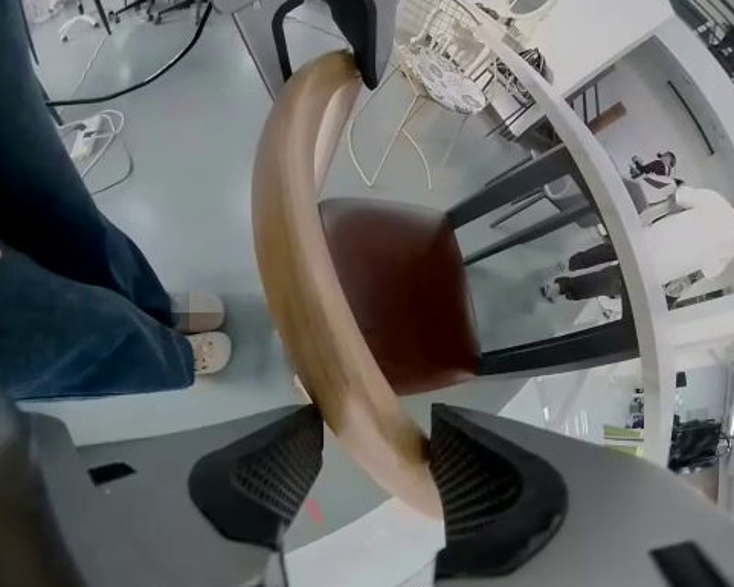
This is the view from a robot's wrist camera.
Query: Which is the closer of the two, pixel <518, 128> or the rail at <292, 205>?
(1) the rail at <292, 205> (2) pixel <518, 128>
Result: 1
Query: Which is the closer of the two, pixel <519, 328> or pixel <461, 130>?
(1) pixel <461, 130> (2) pixel <519, 328>
Result: 2
Query: Which is the closer of the two, pixel <537, 259> or pixel <208, 421>?
(1) pixel <208, 421> (2) pixel <537, 259>
Result: 1
Query: Which is the closer of the two, pixel <182, 234> or pixel <493, 316>?
(1) pixel <182, 234> (2) pixel <493, 316>
Result: 1
Query: Find the real distance, not the image one, between pixel <519, 328> and the rail at <292, 205>.
(1) 2810 mm (2) 1402 mm (3) 3977 mm (4) 1985 mm
Result: 2
Query: So how far is pixel <518, 128> from pixel <208, 421>?
(1) 3056 mm (2) 5187 mm
Result: 1
Query: How far off is pixel <461, 130> from pixel <182, 234>?
(1) 3586 mm (2) 1016 mm (3) 1909 mm (4) 541 mm
Result: 3
Query: distance pixel <493, 316> and pixel <537, 259>
(1) 756 mm (2) 387 mm
Result: 1
